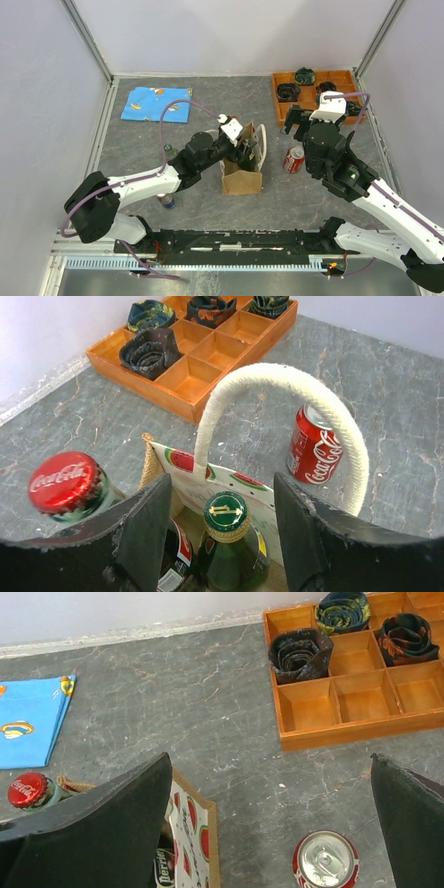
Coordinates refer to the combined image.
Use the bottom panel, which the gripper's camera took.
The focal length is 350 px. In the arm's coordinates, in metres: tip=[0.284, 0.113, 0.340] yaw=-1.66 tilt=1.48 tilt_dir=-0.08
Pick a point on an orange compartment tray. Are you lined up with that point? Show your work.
Orange compartment tray: at (360, 694)
Where the gripper would land if lowered straight down: (301, 870)
Gap right in the image ≈ 0.102 m
Gap up in the image ≈ 0.279 m
Image right, in the arm's axes = (cos(yaw), sin(yaw)) = (cos(-1.66), sin(-1.66)) = (-0.089, -0.996)
Image up, in the arm's axes = (-sin(yaw), cos(yaw)) = (0.996, -0.089)
Move = gap right × image right + gap up × image up = 0.102 × (-0.089, -0.996) + 0.279 × (0.996, -0.089) = (0.269, -0.126) m
Target = tip + move = (0.284, 0.113) + (0.269, -0.126) = (0.553, -0.013) m
Distance to move = √(0.269² + (-0.126)²) = 0.297 m
Lined up (within 0.02 m)? 0.297 ≥ 0.02, so no
